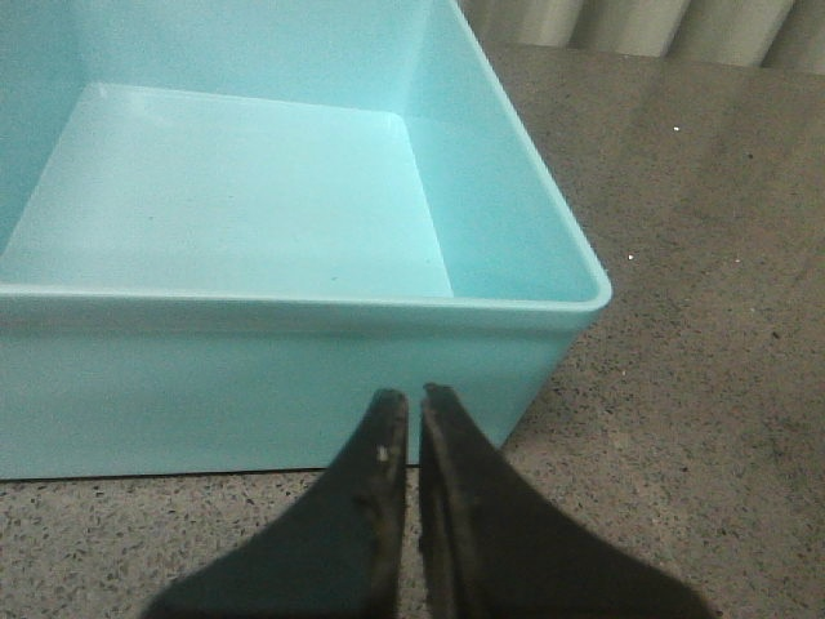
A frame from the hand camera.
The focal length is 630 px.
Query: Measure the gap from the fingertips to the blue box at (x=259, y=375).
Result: roughly 9.3cm
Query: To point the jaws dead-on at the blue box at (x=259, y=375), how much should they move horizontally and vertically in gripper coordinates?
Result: 4.6cm to the left, 2.4cm down
